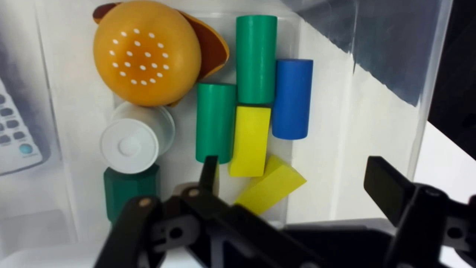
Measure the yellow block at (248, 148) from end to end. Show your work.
Real span ≈ 5.9 cm
Edge pixels: (245, 176), (253, 106)
Span in pixels = sqrt((253 - 245)^2 + (176 - 106)^2) = 70 px
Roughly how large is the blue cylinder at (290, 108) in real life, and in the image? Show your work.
Real span ≈ 6.1 cm
Edge pixels: (288, 139), (295, 59)
Span in pixels = sqrt((295 - 288)^2 + (139 - 59)^2) = 80 px
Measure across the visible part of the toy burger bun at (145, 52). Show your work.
Real span ≈ 8.7 cm
Edge pixels: (94, 54), (228, 51)
Span in pixels = sqrt((228 - 94)^2 + (54 - 51)^2) = 134 px
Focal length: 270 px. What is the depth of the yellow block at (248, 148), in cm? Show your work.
Distance = focal length * real span / span in pixels = 270 * 5.9 / 70 = 22.8 cm
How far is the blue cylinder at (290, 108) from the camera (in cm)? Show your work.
Distance = focal length * real span / span in pixels = 270 * 6.1 / 80 = 20.6 cm
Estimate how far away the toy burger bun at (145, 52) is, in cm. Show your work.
Distance = focal length * real span / span in pixels = 270 * 8.7 / 134 = 17.5 cm
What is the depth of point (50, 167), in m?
0.216
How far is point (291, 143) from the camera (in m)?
0.244
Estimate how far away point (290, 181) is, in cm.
23.5
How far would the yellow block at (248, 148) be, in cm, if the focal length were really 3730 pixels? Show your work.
Distance = focal length * real span / span in pixels = 3730 * 5.9 / 70 = 314.4 cm
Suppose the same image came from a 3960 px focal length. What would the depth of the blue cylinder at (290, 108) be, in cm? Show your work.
Distance = focal length * real span / span in pixels = 3960 * 6.1 / 80 = 301.9 cm
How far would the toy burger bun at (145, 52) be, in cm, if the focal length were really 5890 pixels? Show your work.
Distance = focal length * real span / span in pixels = 5890 * 8.7 / 134 = 382.4 cm
